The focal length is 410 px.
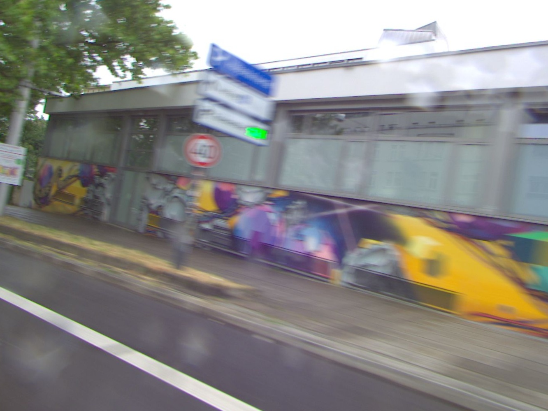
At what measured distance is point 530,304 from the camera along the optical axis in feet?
25.4

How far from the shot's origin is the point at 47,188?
78.0 feet

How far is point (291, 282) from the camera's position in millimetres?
9778

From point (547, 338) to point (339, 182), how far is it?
5.88 meters

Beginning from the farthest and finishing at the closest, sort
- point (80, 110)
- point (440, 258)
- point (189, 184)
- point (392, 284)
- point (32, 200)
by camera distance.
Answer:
point (32, 200) → point (80, 110) → point (189, 184) → point (392, 284) → point (440, 258)

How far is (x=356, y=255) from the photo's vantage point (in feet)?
33.8

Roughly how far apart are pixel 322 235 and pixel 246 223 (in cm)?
299

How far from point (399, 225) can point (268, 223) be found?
13.7 ft

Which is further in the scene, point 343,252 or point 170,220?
point 170,220

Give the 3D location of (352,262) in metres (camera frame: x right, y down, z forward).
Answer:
(2.01, 1.41, 10.32)

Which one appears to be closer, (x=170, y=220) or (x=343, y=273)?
(x=343, y=273)

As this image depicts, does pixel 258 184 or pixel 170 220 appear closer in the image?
pixel 258 184

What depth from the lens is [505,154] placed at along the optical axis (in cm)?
843

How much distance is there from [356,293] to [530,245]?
3.76m

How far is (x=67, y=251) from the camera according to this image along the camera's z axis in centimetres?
902

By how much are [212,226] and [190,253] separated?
1691mm

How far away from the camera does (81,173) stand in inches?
835

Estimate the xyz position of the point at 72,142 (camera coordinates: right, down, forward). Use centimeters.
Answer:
(-1132, -340, 2317)

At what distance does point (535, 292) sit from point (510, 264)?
0.65 metres

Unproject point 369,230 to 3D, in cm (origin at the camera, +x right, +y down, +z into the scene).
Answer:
(241, 60, 1013)

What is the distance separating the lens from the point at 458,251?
8.71m

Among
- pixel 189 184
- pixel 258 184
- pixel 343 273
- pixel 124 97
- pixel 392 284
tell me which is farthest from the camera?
pixel 124 97

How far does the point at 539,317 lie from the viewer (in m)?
7.60
